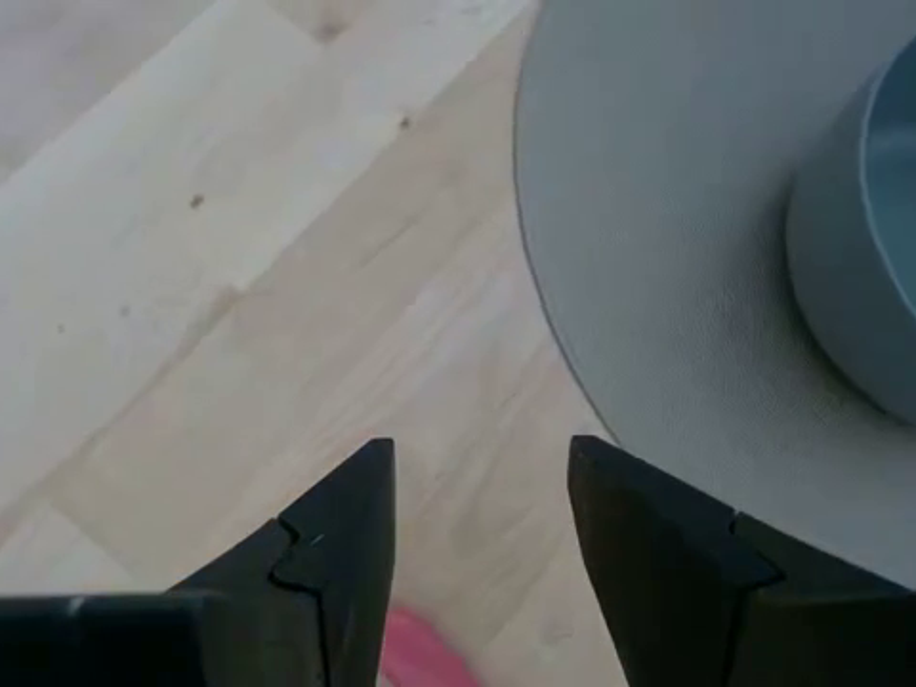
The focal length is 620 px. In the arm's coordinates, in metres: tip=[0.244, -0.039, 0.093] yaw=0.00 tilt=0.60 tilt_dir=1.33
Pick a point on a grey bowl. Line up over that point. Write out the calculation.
Grey bowl: pixel (905, 228)
Going straight down, the gripper lands at: (404, 476)
Offset right in the picture ≈ 0.203 m
Offset up in the picture ≈ 0.099 m
Picture right, in the arm's axes = (cos(yaw), sin(yaw)) = (cos(0.00), sin(0.00)) = (1.000, 0.000)
Picture up, in the arm's axes = (-sin(yaw), cos(yaw)) = (0.000, 1.000)
Move = offset right × picture right + offset up × picture up = 0.203 × (1.000, 0.000) + 0.099 × (0.000, 1.000) = (0.203, 0.099) m
Target = tip + move = (0.244, -0.039) + (0.203, 0.099) = (0.447, 0.060) m
Distance to move = √(0.203² + 0.099²) = 0.226 m
Lined up before moving (within 0.02 m)? 0.226 ≥ 0.02, so no
